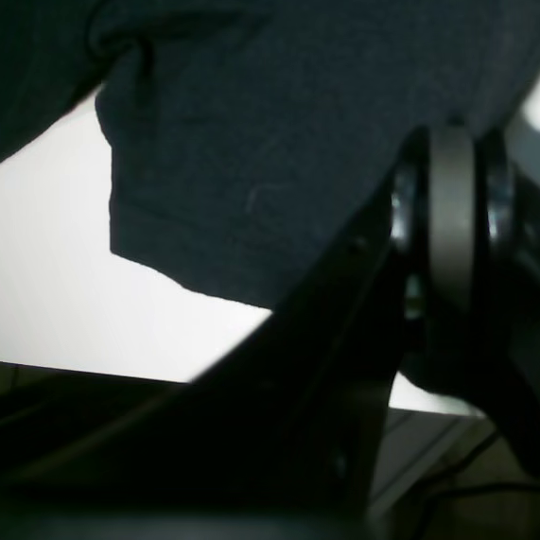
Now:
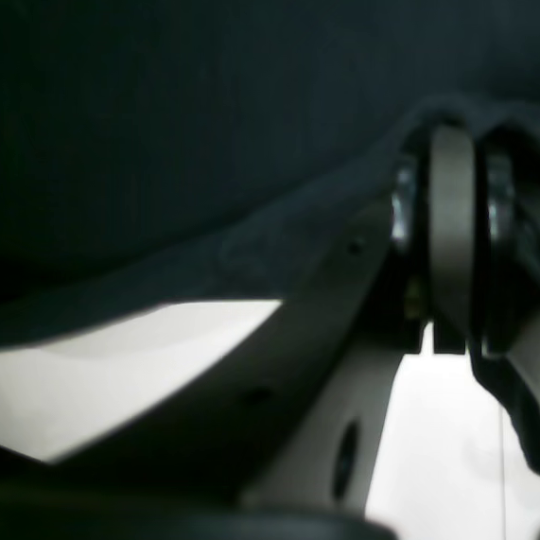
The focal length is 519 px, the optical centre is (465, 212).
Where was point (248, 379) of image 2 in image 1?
on the gripper
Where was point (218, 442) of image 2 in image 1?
on the gripper
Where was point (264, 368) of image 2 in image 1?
on the gripper
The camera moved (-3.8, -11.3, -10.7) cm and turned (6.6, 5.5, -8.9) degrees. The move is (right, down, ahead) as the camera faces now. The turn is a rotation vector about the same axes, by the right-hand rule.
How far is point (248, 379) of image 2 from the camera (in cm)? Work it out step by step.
Match in image 1: it moves with the camera, so can't triangulate
Depth by eye ≈ 6.1 cm
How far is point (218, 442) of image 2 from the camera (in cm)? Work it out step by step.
Match in image 1: it moves with the camera, so can't triangulate
Depth by eye ≈ 5.2 cm
